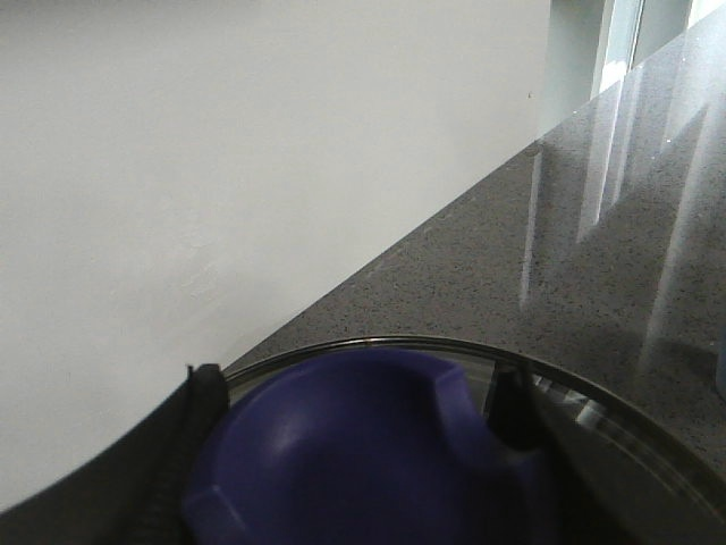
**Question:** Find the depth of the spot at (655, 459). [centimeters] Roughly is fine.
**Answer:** 18 cm or so.

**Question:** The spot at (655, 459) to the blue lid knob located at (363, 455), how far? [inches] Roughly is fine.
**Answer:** They're about 5 in apart.

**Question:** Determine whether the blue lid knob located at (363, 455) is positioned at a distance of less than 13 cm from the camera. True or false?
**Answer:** true

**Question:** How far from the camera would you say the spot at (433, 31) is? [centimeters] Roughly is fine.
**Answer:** About 47 cm.

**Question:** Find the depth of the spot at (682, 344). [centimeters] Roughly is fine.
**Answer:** 39 cm.

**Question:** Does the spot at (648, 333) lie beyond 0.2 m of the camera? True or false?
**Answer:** true

